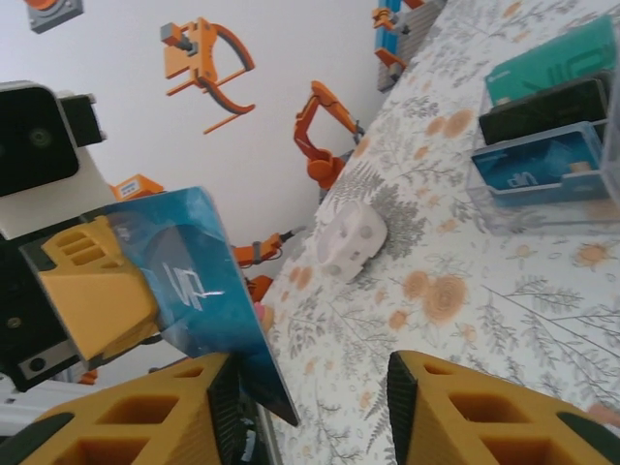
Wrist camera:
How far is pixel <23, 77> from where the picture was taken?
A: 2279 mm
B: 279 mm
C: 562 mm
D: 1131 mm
C
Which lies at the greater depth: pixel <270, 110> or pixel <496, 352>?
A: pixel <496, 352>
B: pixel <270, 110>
B
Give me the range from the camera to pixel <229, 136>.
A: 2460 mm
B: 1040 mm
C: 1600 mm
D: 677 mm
D
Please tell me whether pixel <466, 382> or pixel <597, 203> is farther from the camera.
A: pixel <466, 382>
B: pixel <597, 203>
B
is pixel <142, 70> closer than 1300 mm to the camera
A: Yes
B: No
A
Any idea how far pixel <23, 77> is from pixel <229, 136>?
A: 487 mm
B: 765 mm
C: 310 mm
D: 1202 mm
C
